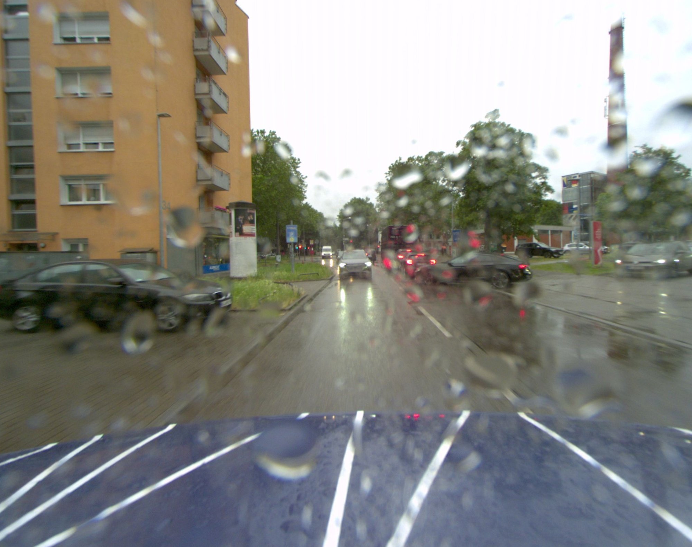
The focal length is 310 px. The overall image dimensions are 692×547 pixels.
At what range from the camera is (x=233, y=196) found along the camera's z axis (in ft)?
83.9

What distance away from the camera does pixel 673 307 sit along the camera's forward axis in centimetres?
755

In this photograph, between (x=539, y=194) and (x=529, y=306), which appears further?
(x=539, y=194)

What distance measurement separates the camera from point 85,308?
6.27 m

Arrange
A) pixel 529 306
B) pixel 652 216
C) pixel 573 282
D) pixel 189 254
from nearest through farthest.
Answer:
pixel 529 306
pixel 573 282
pixel 189 254
pixel 652 216

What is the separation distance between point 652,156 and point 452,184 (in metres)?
20.7

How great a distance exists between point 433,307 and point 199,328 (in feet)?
20.1

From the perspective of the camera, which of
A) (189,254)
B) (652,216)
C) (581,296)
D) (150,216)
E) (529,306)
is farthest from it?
(652,216)

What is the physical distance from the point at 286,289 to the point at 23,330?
20.4 ft

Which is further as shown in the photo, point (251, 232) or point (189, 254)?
point (189, 254)

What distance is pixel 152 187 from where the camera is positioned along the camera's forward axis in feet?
53.9

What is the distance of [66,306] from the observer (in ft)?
20.7

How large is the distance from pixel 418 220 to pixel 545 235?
86.8 feet

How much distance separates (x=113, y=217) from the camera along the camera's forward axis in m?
16.7

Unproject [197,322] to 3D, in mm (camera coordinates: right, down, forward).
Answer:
(-2866, 939, 6331)

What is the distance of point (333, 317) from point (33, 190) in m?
19.2

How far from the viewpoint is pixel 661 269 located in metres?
11.2

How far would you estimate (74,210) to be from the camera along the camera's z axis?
55.1 feet

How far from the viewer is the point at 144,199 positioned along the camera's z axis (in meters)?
16.5

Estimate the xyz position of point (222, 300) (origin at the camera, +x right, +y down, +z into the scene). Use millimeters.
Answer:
(-2610, 564, 6912)

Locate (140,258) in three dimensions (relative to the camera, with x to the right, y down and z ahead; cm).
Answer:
(-1031, -79, 1637)

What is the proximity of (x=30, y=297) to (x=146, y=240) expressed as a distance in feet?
37.2

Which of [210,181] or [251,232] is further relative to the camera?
[210,181]
